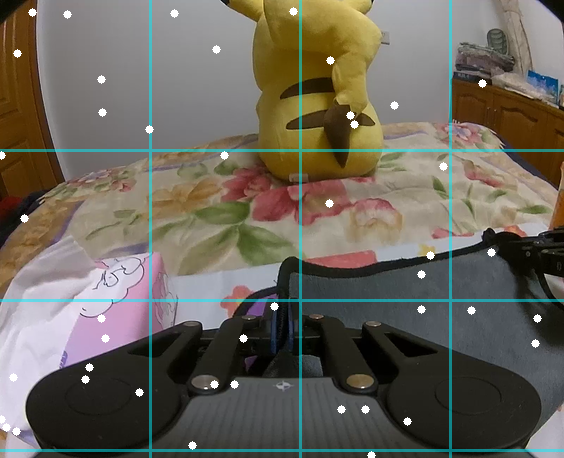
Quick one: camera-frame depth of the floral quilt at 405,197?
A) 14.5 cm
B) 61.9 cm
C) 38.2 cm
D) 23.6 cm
C)
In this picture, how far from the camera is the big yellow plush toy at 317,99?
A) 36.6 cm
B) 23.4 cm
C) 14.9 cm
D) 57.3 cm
A)
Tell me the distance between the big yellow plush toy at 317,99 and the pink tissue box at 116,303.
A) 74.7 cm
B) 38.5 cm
B)
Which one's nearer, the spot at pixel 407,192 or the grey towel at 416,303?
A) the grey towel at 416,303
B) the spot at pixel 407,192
A)
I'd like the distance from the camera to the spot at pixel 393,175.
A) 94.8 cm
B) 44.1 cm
B)
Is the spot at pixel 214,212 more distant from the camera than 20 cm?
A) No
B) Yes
B)
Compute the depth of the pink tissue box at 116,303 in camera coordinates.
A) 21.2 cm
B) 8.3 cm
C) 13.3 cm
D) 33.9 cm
C)
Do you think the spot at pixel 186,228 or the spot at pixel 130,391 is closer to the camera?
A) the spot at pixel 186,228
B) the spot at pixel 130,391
B)
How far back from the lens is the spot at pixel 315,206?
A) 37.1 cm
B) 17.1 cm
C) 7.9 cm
A)
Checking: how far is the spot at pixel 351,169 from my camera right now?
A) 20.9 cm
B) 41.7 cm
B)
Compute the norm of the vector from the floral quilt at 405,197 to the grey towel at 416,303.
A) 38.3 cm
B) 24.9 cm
B)
